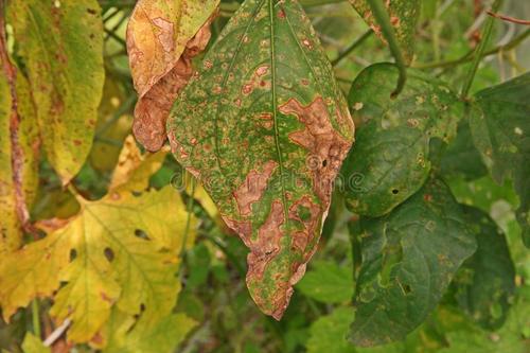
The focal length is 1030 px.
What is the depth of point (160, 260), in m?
0.540
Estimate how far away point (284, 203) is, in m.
0.369
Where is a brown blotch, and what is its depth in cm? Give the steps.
Pixel: (318, 143)
Endpoints: (296, 100), (327, 207)
Apparent span = √((327 − 296)² + (207 − 100)²) = 111 px
Actual span ≈ 4.0 cm
Distance from the camera = focal length × actual span / apparent span = 1030 × 4.0 / 111 = 37.1 cm
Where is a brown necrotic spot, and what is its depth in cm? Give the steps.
Pixel: (253, 188)
Endpoints: (240, 212), (271, 160)
Apparent span = √((271 − 240)² + (212 − 160)²) = 61 px
Actual span ≈ 2.2 cm
Distance from the camera = focal length × actual span / apparent span = 1030 × 2.2 / 61 = 37.1 cm
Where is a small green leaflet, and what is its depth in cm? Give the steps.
Pixel: (408, 265)
Endpoints: (364, 346), (446, 187)
Apparent span = √((446 − 364)² + (346 − 187)²) = 179 px
Actual span ≈ 7.5 cm
Distance from the camera = focal length × actual span / apparent span = 1030 × 7.5 / 179 = 43.2 cm
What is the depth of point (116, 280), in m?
0.532
